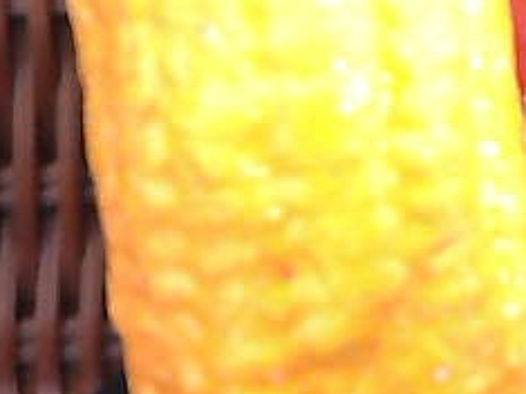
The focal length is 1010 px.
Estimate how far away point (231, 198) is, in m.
0.086
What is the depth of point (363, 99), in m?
0.087
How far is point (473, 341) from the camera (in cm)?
9.0
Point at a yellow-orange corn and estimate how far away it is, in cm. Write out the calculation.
Position in the image: (339, 307)
Opposite edges: (92, 162), (517, 102)
Size in the image = sqrt((517 - 92)**2 + (162 - 102)**2) = 429 px
True size ~ 4.0 cm
Distance from the camera = focal length * true size / size in the image = 1010 * 4.0 / 429 = 9.4 cm
